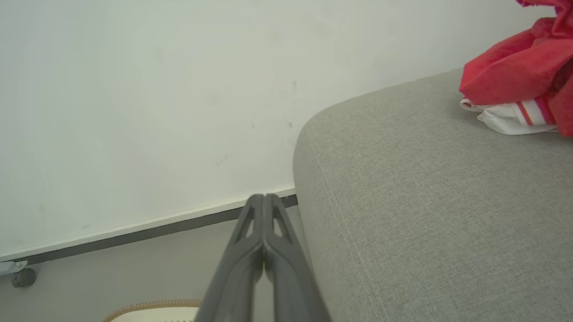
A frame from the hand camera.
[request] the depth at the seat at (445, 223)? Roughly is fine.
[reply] ~225 mm
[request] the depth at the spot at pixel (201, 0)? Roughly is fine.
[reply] ~547 mm
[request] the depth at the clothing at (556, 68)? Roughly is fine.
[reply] ~230 mm
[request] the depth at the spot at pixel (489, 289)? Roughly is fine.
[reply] ~173 mm
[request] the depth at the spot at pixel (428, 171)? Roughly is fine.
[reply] ~279 mm
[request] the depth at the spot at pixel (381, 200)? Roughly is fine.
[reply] ~276 mm
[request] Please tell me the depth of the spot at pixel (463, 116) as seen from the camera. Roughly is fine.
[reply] ~335 mm
